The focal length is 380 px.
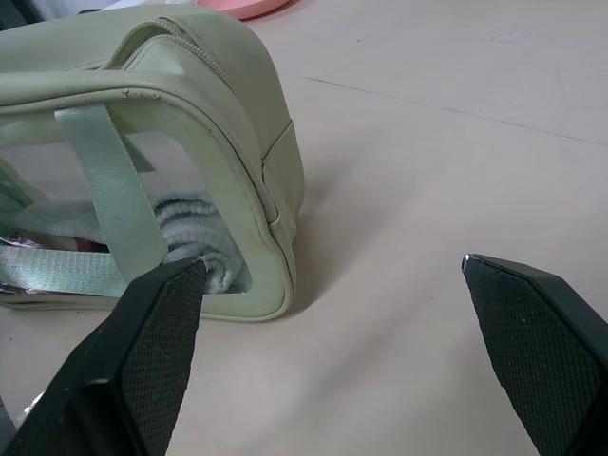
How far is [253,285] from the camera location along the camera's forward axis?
202 millimetres

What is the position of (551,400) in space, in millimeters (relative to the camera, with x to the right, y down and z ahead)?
(46, 32, 68)

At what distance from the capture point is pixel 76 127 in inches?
5.54

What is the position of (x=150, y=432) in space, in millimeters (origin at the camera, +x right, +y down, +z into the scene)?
(-25, 35, 64)

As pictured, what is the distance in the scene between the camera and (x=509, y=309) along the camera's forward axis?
8.0cm

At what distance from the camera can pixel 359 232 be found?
0.25 m

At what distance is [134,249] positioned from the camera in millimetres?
175

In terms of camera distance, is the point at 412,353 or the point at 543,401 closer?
the point at 543,401

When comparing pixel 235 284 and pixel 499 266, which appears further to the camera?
pixel 235 284

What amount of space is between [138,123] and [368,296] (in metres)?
0.14

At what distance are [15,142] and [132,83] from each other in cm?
7.5

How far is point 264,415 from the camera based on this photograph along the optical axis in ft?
0.60

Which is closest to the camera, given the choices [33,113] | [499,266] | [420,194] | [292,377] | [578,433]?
[578,433]

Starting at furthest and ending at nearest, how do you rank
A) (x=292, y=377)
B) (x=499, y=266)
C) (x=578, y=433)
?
(x=292, y=377) > (x=499, y=266) > (x=578, y=433)

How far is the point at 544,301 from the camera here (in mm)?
69

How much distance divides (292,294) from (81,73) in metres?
0.14

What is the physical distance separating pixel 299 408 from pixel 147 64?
164 millimetres

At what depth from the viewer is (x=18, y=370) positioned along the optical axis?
239mm

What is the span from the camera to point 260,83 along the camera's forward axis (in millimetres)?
182

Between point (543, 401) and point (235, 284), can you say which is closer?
point (543, 401)

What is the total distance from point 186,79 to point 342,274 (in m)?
0.14

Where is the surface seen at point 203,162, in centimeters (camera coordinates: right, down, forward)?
(-3.9, -2.6, 15.4)

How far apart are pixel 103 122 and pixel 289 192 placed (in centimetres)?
9.6
